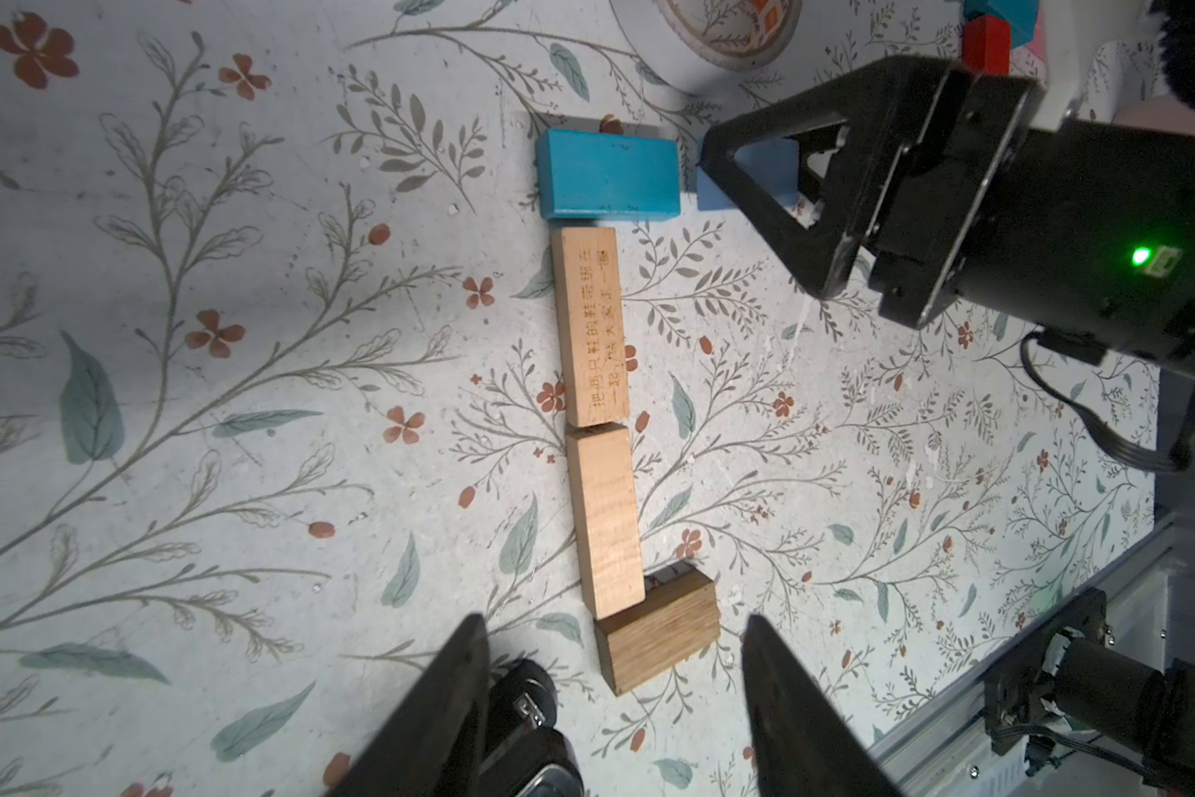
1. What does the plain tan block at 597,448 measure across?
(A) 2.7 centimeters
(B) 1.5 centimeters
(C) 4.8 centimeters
A
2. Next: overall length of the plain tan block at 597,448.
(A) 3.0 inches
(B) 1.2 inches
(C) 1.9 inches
A
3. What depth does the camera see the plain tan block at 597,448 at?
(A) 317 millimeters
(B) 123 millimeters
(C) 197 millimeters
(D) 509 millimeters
C
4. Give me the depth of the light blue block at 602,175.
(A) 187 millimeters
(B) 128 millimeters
A
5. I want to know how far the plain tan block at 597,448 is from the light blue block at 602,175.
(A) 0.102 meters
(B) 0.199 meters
A
